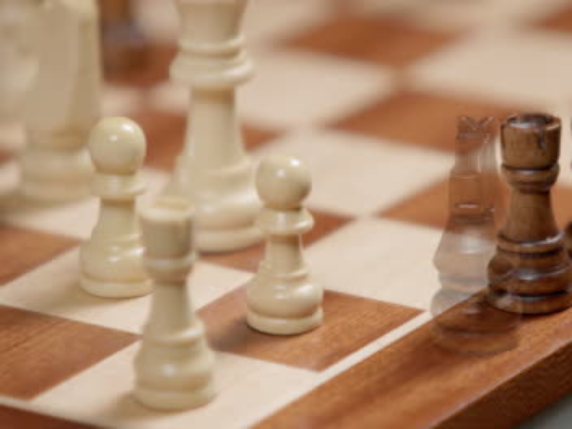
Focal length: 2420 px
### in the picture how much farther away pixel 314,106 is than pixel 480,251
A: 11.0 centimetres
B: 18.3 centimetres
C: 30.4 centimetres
B

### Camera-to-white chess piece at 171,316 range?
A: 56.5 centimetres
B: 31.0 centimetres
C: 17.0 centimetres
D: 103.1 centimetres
A

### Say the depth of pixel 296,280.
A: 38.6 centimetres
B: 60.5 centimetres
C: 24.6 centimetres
B

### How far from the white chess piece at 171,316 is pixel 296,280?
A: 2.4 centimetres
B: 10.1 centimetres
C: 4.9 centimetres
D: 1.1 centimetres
C

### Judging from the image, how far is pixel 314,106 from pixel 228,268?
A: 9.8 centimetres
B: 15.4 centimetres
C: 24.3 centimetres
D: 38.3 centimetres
B

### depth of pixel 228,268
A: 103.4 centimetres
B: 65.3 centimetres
B

